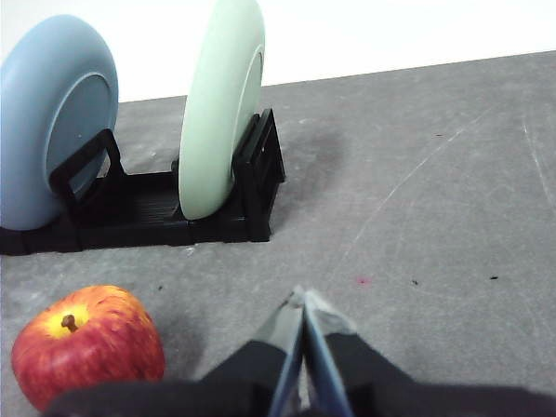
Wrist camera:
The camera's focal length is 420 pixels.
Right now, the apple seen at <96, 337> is 5.3in from the gripper tips.
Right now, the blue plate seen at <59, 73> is 11.9in from the gripper tips.
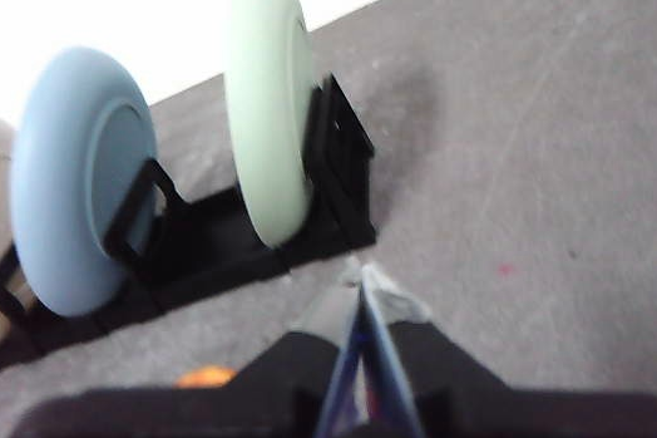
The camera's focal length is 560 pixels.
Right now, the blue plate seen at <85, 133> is 11.9in from the gripper tips.
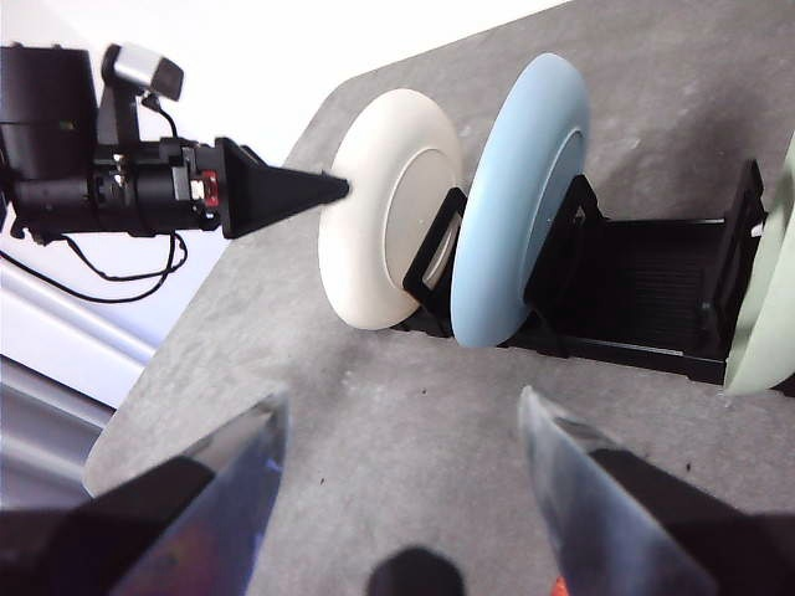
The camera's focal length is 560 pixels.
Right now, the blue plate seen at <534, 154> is 8.1in from the gripper tips.
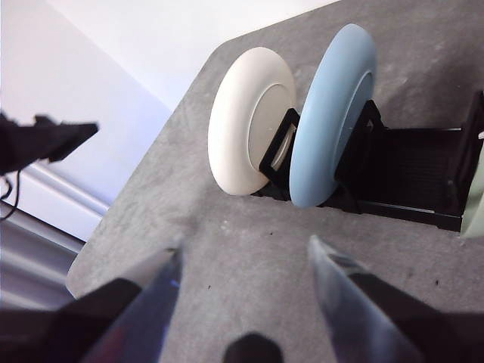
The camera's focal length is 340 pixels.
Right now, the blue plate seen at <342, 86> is 8.1in from the gripper tips.
